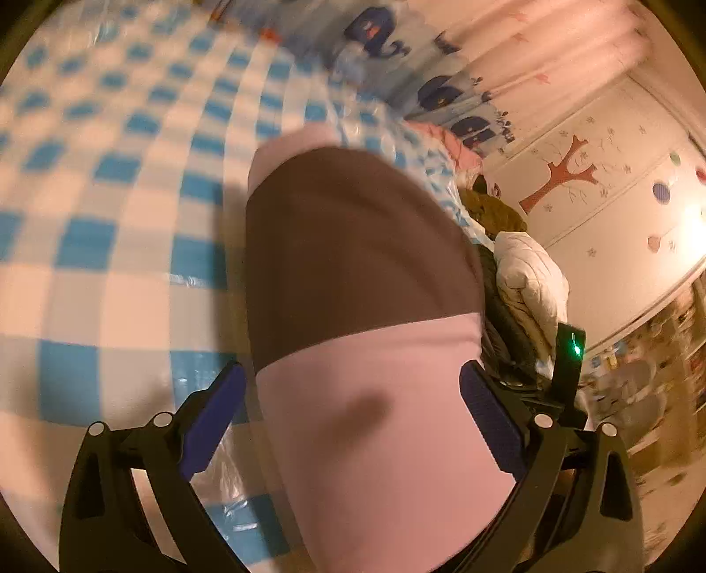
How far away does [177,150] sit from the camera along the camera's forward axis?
0.264 meters

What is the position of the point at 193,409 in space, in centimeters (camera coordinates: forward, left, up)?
(7.3, 5.2, -4.0)

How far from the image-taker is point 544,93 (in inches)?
36.30

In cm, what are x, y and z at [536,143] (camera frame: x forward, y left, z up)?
(132.6, -125.2, 98.6)

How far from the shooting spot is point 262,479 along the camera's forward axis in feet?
0.518

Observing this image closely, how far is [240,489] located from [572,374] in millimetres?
316

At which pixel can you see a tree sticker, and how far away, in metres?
[559,176], 1.234 metres

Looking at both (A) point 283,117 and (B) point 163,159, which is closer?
(B) point 163,159

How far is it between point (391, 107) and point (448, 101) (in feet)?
1.027

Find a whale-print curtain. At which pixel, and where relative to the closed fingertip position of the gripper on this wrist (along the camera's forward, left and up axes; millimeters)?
(441,88), offset (815, -414, 948)

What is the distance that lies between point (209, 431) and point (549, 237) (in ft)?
5.799

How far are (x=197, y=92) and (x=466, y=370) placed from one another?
0.568 m

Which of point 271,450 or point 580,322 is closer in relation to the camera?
point 271,450

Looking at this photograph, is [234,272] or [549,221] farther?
[549,221]

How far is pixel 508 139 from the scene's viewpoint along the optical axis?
1289 millimetres

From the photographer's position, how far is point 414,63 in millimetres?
800

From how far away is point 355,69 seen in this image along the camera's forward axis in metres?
0.768

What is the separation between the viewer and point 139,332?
15.1 centimetres

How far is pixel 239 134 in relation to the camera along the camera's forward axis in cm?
37.2

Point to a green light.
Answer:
(576, 350)
